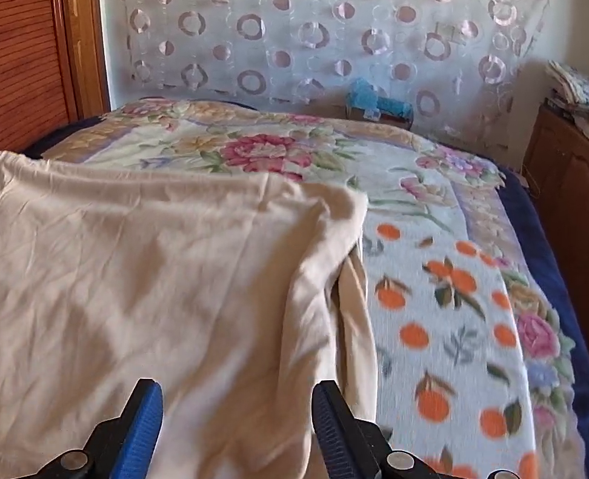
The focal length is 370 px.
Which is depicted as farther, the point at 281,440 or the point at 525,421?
the point at 525,421

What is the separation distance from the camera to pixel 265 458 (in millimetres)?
148

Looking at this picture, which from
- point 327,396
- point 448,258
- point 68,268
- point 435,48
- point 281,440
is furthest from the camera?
point 435,48

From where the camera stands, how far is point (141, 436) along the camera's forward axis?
0.082 metres

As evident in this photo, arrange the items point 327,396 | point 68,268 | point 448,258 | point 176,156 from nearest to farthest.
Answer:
point 327,396, point 68,268, point 448,258, point 176,156

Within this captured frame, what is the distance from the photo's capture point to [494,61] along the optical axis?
149.4cm

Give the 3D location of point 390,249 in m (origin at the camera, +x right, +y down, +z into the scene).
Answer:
(0.075, 0.006, 0.288)

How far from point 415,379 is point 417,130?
178.1 centimetres

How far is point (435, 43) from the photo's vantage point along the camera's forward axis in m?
1.560

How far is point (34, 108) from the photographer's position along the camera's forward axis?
3.081 ft

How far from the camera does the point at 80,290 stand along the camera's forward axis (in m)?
0.213

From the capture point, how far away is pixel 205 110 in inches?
49.40

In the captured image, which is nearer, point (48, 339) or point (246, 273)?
point (48, 339)

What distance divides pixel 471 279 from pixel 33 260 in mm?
335

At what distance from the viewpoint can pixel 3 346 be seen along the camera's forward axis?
170 millimetres

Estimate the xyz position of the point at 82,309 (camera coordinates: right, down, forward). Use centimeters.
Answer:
(-12.9, 4.0, 20.1)

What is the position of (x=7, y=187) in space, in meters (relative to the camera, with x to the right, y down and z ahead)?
(-0.288, -0.066, 0.303)

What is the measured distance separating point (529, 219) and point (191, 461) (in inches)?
42.81

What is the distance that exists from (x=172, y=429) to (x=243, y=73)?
1.963 meters

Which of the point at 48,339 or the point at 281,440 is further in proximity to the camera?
the point at 48,339

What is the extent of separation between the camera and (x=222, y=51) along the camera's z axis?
1.786 metres

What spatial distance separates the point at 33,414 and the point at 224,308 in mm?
126

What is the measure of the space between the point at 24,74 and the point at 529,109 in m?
2.119
